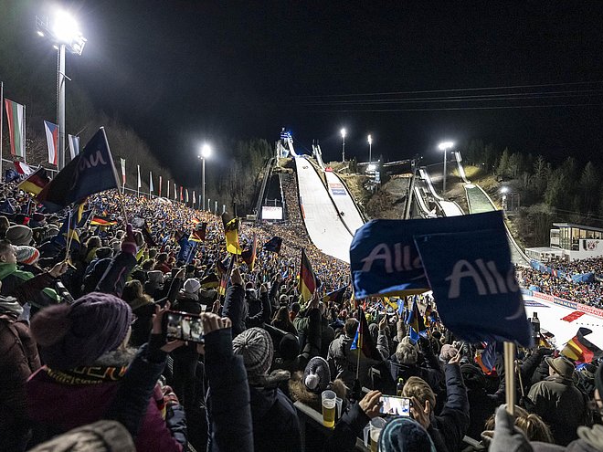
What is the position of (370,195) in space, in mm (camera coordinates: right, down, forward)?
(12700, -5591, 64956)

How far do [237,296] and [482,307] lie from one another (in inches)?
82.8

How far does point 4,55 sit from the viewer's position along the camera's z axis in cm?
3609

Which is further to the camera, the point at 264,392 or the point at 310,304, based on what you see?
the point at 310,304

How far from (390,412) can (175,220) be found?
90.0 feet

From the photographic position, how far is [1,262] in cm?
326

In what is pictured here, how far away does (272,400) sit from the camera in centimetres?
206

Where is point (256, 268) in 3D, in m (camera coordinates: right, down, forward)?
(-2.10, 1.97, 16.10)

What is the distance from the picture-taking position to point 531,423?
87.8 inches

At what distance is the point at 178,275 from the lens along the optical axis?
480 centimetres

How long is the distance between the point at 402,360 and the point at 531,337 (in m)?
1.98

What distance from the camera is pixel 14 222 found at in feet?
22.3

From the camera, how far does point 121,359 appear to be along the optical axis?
168 centimetres

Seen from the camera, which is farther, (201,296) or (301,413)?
(201,296)

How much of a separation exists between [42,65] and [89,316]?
5366cm

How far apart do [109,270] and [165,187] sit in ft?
239

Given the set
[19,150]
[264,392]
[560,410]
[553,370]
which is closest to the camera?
[264,392]

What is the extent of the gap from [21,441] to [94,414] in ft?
3.08

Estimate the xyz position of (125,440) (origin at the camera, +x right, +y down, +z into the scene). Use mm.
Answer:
(-504, 614, 992)

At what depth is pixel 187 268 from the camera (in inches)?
310

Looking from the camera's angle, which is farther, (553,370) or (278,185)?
(278,185)

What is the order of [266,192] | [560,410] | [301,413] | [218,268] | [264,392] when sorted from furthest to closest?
[266,192] → [218,268] → [560,410] → [301,413] → [264,392]

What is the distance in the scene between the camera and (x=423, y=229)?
9.04 ft
